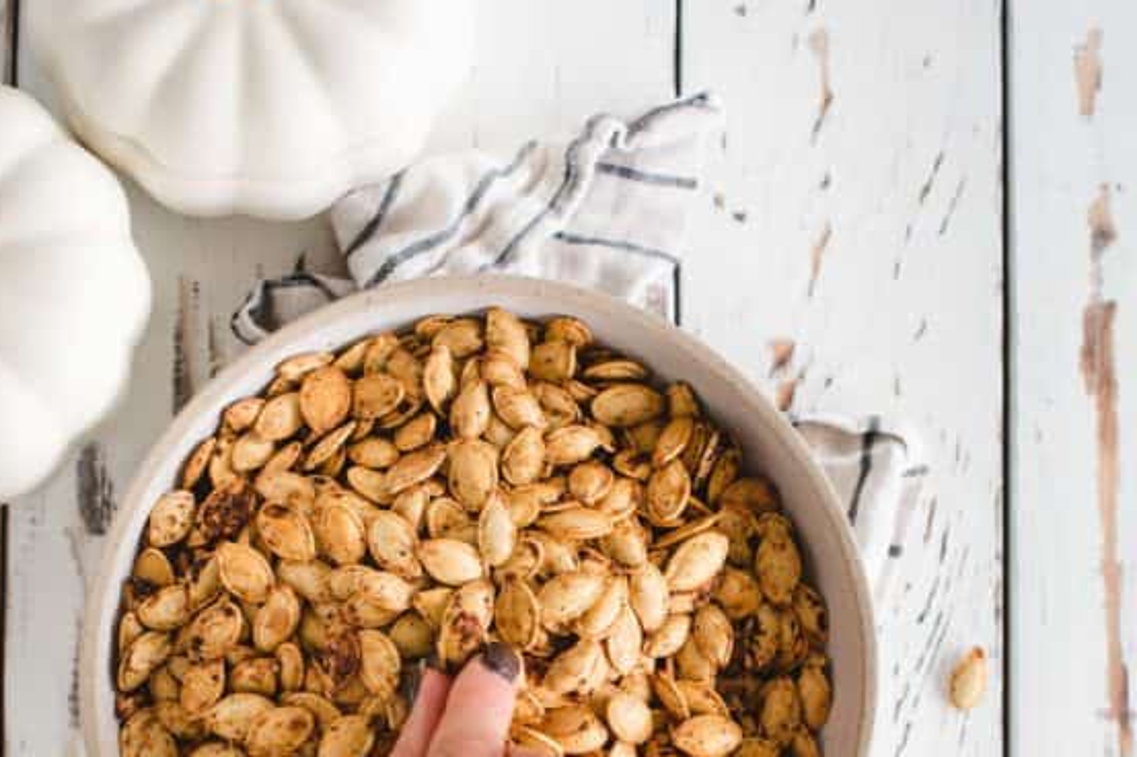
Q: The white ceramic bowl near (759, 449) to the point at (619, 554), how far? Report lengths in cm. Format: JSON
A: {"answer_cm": 5.3}
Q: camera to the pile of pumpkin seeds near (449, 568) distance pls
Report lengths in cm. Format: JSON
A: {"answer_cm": 73.6}
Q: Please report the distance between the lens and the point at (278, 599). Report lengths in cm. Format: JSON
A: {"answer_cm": 74.6}
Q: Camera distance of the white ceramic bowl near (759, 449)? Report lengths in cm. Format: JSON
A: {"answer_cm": 75.6}
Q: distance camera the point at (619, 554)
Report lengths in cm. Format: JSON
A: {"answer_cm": 74.5}
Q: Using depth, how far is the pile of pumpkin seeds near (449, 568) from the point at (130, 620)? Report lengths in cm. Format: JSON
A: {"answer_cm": 9.3}
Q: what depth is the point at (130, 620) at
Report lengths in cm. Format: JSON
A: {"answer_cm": 74.8}
